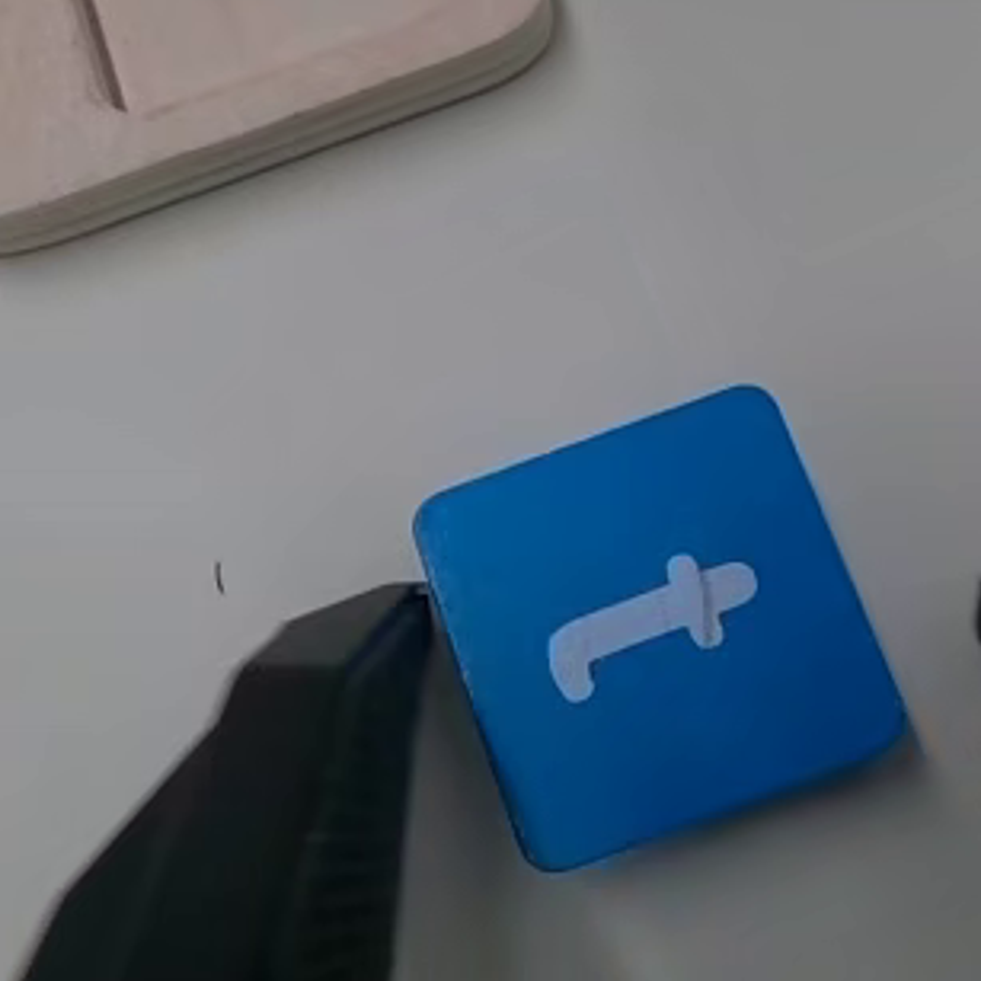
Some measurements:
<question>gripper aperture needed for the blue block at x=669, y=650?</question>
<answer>1.2 inches</answer>
